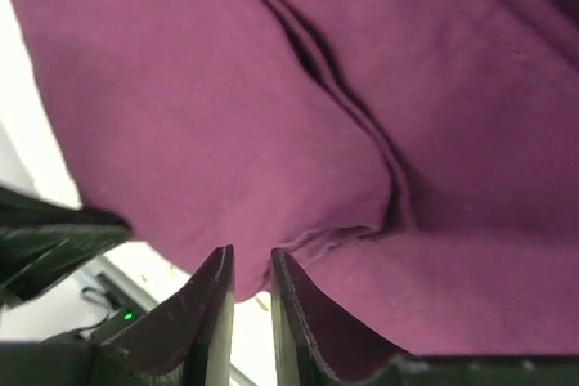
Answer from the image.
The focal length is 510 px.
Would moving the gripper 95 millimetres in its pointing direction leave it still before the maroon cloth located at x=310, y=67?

No

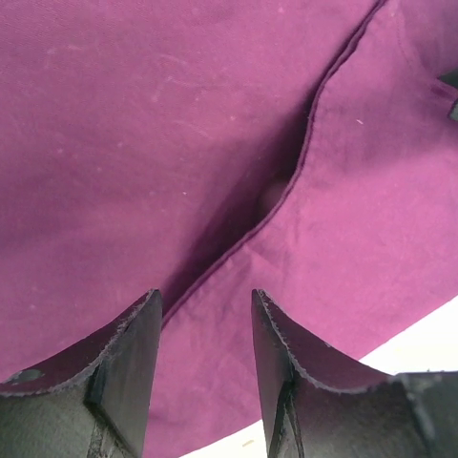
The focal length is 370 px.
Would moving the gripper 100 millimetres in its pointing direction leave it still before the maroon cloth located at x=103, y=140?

No

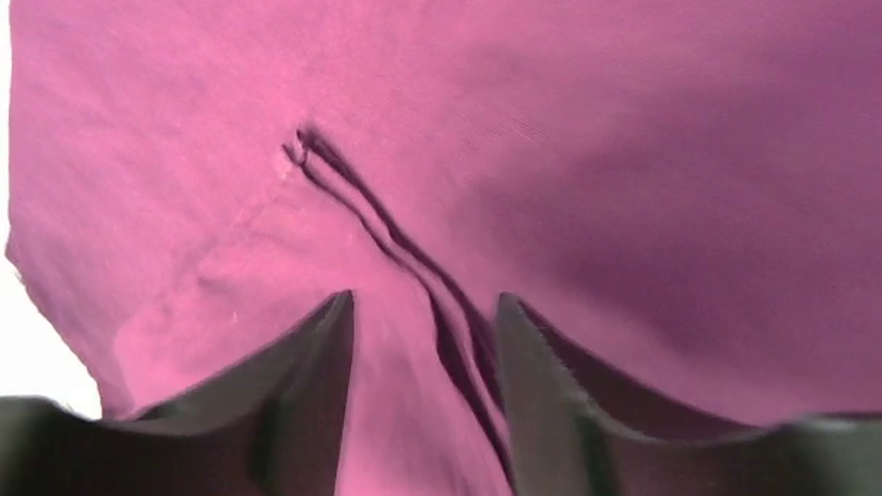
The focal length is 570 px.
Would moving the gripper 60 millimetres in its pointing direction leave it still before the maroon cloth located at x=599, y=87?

No

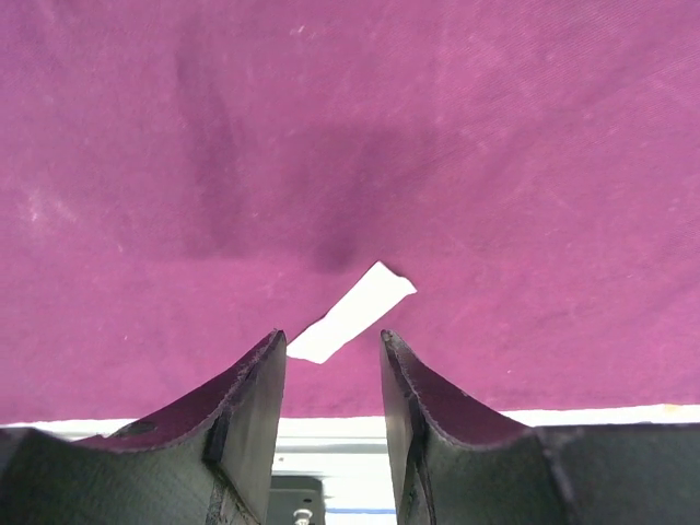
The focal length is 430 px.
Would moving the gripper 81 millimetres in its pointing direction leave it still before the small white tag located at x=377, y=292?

No

